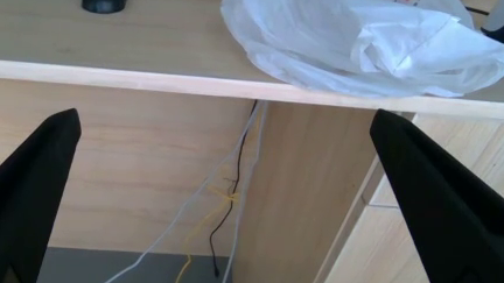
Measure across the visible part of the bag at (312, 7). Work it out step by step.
Real span: about 23.4 cm
Opposite edges: (221, 6), (464, 9)
Span in the image = sqrt((464 - 221)^2 + (9 - 6)^2) = 243 px
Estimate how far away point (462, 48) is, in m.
0.223
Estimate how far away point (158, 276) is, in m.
1.141
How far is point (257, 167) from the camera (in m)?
0.916
